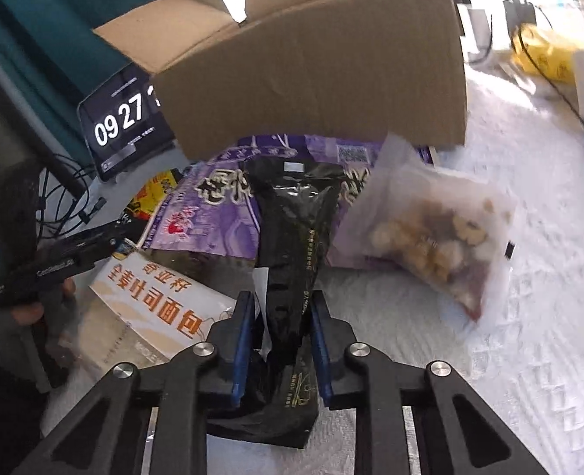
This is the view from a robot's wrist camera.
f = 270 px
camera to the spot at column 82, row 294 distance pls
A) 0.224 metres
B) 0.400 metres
A) 0.224 metres
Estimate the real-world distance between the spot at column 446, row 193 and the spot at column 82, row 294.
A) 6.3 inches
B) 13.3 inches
B) 13.3 inches
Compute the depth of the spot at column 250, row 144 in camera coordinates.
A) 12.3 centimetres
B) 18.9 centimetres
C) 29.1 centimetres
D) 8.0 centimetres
B) 18.9 centimetres
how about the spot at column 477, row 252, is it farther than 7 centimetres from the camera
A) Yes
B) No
A) Yes
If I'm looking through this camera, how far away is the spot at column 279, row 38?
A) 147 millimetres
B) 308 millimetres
A) 147 millimetres
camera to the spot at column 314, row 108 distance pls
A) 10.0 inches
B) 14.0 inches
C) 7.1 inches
C) 7.1 inches
